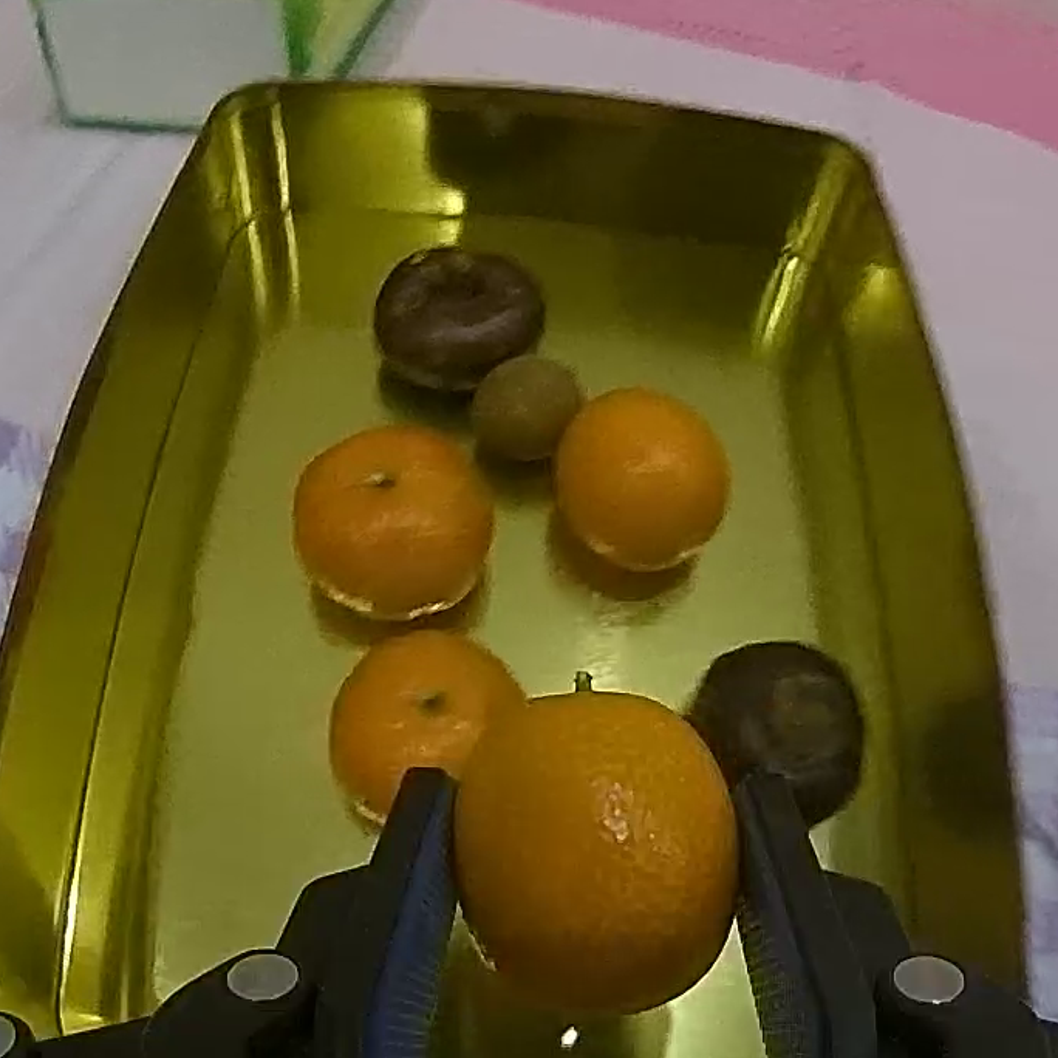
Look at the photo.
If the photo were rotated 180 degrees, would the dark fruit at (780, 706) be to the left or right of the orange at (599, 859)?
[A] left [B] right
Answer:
[A] left
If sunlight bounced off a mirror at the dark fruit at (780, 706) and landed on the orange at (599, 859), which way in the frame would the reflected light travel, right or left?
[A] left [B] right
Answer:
[A] left
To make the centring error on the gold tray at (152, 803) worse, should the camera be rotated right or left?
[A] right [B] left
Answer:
[A] right
